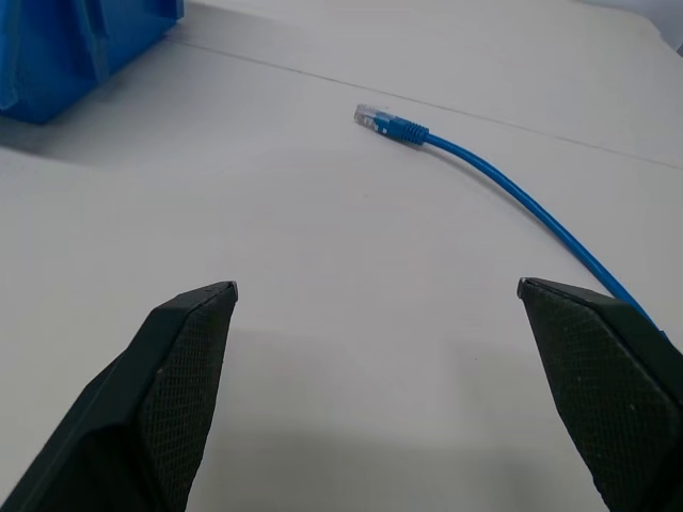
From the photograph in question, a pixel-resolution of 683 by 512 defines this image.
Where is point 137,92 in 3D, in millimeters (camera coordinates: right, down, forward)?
(-102, -84, 214)

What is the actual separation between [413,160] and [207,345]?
16.6 cm

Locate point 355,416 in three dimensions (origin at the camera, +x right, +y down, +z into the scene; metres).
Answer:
(0.006, 0.045, 0.116)

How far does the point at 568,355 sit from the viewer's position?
8.2 cm

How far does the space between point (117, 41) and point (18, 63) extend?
0.194ft

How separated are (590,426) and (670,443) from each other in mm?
17

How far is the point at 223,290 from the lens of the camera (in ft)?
0.306

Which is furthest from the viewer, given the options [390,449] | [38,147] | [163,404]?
[38,147]

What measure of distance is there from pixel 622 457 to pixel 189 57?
0.894ft

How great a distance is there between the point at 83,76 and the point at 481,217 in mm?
193

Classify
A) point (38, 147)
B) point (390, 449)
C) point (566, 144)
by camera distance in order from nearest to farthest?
1. point (390, 449)
2. point (38, 147)
3. point (566, 144)

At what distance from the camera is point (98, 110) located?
198 millimetres

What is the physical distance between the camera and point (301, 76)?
0.850ft

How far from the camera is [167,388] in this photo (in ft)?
0.209

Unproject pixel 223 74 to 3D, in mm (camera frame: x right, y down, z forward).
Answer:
(-65, -106, 243)

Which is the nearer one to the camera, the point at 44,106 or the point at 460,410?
the point at 460,410

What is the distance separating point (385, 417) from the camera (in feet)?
0.387

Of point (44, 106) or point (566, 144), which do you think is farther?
point (566, 144)

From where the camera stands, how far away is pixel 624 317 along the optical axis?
0.236 feet

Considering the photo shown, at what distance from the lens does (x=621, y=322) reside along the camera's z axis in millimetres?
71

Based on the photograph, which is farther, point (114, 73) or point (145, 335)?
point (114, 73)

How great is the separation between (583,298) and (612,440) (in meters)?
0.025

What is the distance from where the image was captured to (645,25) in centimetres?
51.7
